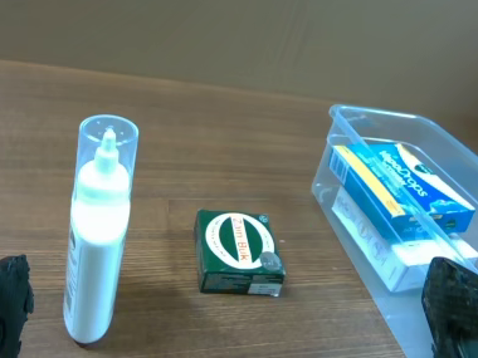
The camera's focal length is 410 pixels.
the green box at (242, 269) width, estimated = 0.063 m
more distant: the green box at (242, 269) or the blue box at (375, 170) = The blue box
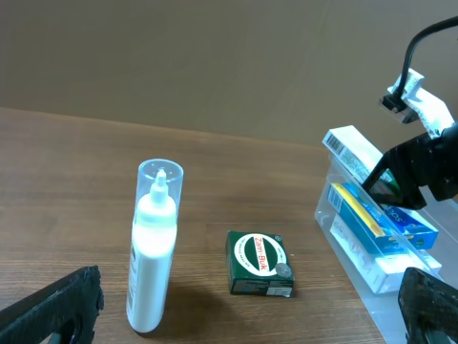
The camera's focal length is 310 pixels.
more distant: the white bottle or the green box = The green box
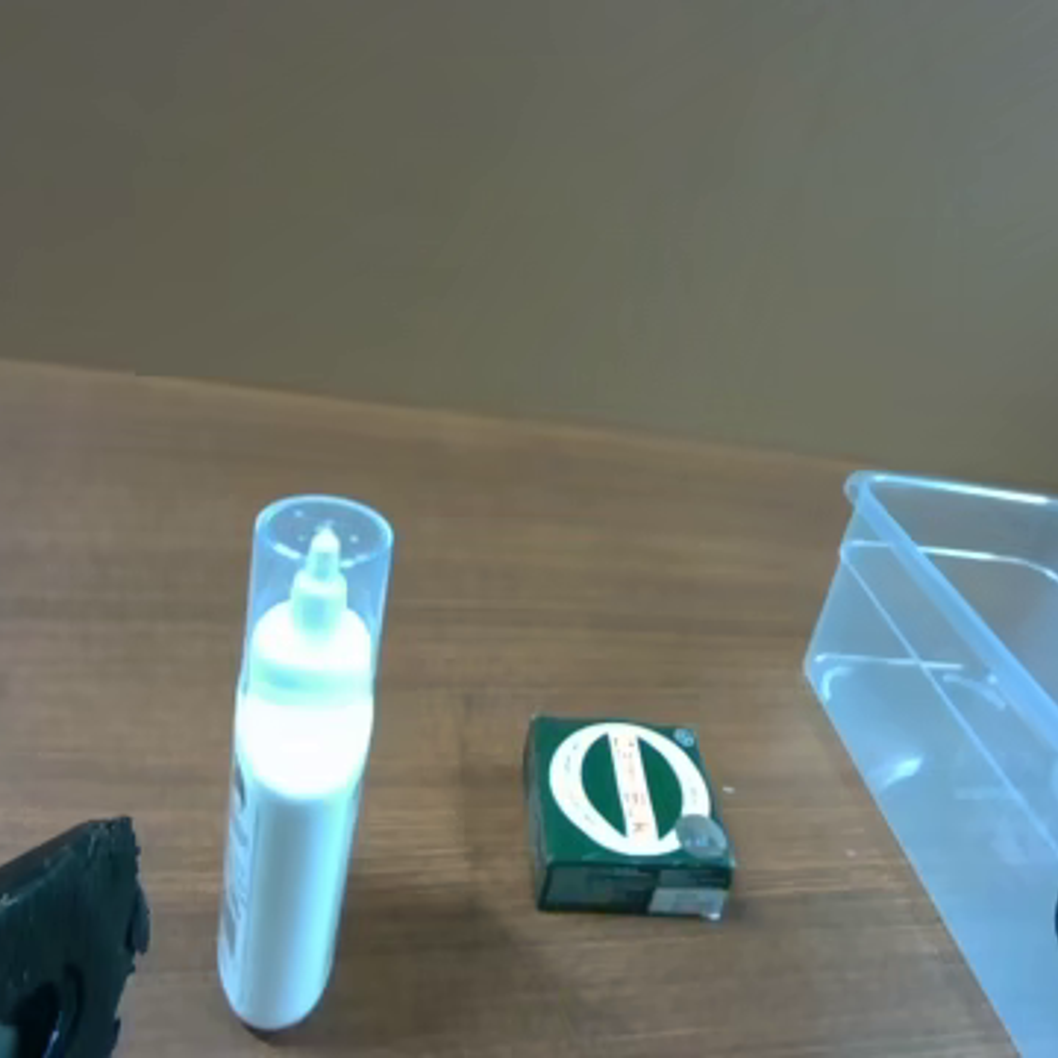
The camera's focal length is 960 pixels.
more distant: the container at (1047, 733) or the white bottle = The container
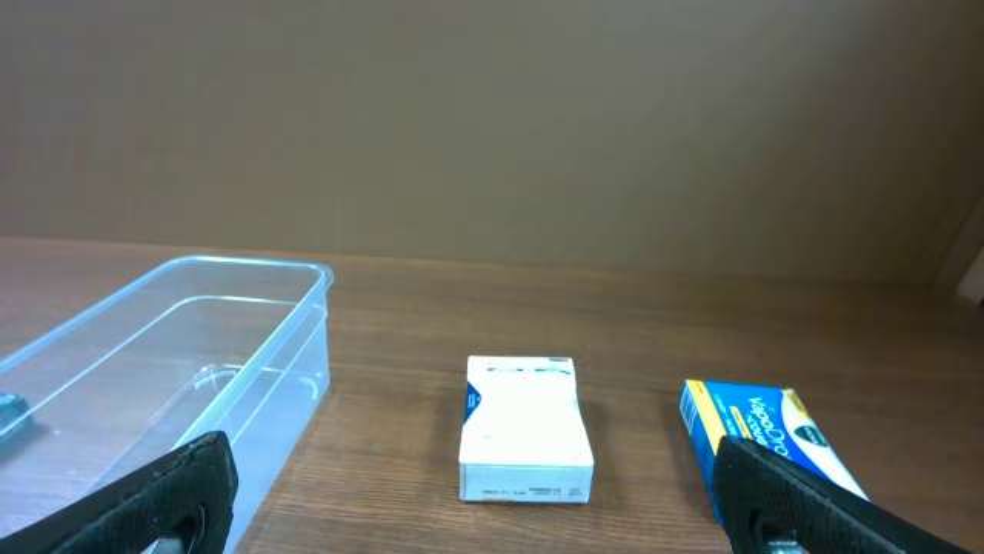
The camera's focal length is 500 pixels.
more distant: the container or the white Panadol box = The container
